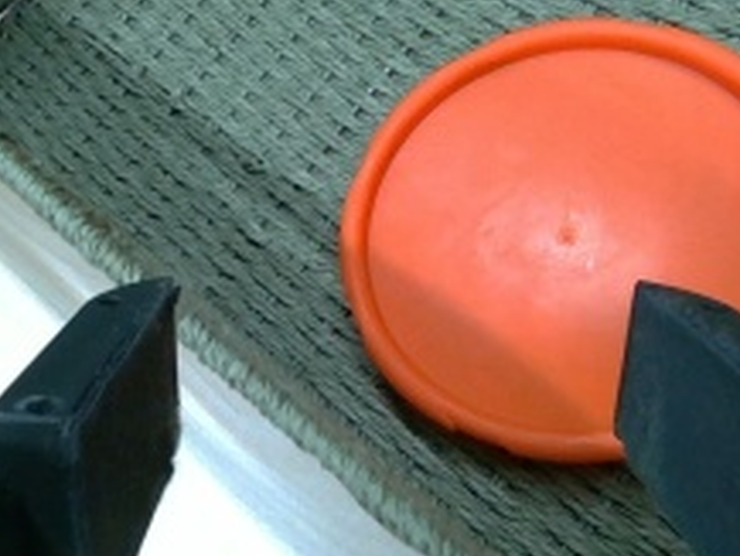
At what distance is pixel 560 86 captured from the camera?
0.257m

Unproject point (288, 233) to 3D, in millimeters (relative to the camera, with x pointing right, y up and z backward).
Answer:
(-32, 17, -285)

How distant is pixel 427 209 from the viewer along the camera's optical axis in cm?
25.6

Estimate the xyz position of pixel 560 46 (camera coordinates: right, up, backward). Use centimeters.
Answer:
(6.6, 8.1, -26.1)

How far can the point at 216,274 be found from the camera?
28.9cm

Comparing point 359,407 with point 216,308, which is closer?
point 359,407

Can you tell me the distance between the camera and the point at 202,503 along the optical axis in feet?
0.865

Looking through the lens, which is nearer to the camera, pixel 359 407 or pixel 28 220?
pixel 359 407

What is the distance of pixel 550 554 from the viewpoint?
9.01 inches

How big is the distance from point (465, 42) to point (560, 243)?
10.0cm

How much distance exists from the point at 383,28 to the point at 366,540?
0.649 feet

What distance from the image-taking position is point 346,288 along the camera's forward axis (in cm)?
25.3

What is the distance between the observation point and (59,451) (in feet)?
0.216

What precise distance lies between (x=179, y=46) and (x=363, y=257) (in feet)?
0.488

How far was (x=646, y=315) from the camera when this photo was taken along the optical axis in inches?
3.82

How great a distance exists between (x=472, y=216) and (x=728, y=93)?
8.8 cm

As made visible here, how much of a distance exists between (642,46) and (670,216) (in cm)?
6.1

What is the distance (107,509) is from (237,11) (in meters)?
0.293

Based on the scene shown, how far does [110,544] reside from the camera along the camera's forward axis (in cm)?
7.5

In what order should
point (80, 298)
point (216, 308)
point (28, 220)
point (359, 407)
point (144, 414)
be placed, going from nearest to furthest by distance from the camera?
1. point (144, 414)
2. point (359, 407)
3. point (216, 308)
4. point (80, 298)
5. point (28, 220)

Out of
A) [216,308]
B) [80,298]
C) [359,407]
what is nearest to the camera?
[359,407]

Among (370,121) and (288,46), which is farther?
(288,46)

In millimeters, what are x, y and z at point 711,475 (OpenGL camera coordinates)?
(37, -22, -83)
